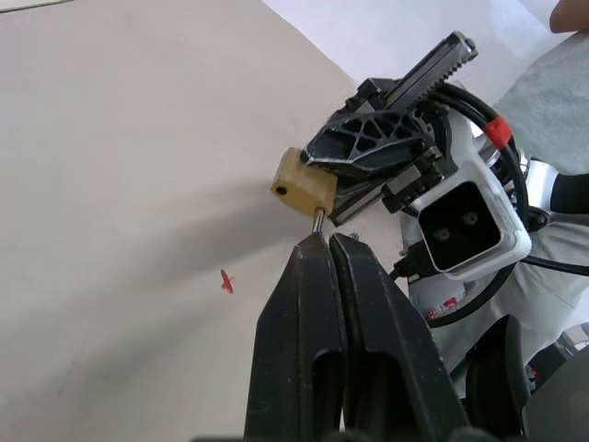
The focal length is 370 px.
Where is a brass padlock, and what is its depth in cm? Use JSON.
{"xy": [306, 188], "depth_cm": 12.6}
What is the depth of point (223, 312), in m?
0.202
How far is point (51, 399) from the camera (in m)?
0.133
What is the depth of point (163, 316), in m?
0.179
